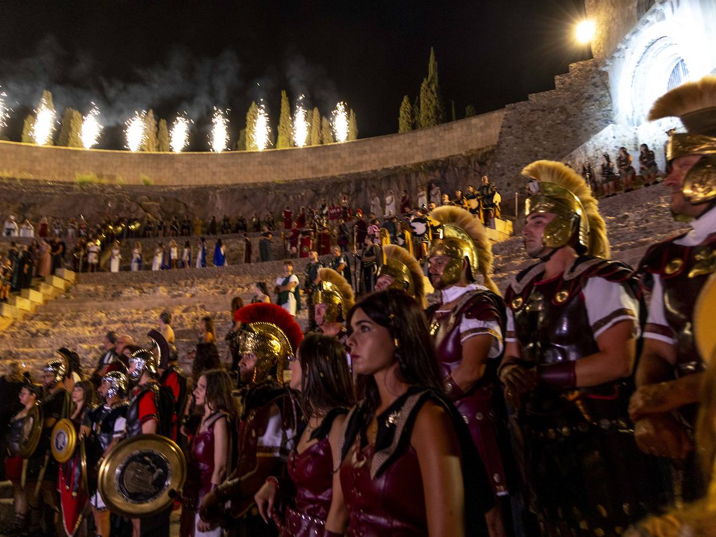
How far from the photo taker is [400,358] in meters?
1.84

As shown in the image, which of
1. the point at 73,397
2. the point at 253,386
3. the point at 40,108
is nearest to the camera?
the point at 253,386

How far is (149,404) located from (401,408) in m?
3.57

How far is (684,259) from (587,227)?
3.18ft

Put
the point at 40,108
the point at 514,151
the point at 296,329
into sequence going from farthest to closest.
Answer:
1. the point at 40,108
2. the point at 514,151
3. the point at 296,329

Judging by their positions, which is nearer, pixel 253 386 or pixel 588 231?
pixel 588 231

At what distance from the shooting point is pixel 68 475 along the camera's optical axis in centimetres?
533

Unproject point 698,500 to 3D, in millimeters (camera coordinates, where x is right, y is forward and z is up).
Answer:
(582, 938, -398)

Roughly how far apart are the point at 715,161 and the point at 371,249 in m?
8.36

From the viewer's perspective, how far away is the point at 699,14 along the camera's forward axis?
647 inches

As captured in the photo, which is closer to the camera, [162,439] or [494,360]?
[494,360]

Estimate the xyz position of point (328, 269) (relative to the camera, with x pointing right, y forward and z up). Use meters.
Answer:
(-0.27, 4.97, -0.01)

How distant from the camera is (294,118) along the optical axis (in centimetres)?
4885

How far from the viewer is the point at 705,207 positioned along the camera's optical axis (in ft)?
6.46

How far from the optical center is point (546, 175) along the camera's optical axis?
3.03m

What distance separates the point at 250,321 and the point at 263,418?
101cm

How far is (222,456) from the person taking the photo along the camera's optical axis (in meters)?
3.45

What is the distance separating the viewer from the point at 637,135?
20739mm

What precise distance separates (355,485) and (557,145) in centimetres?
2740

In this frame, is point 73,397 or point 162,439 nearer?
point 162,439

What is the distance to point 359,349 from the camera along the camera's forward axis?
1.84m

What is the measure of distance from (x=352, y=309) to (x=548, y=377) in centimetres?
100

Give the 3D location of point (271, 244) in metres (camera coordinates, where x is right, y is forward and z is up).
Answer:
(-3.50, 22.09, 0.99)
